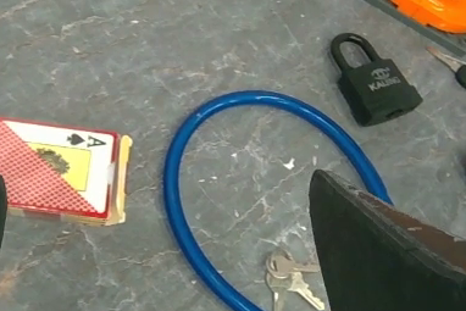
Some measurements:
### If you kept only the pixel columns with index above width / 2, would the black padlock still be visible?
yes

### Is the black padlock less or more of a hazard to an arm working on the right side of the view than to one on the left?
more

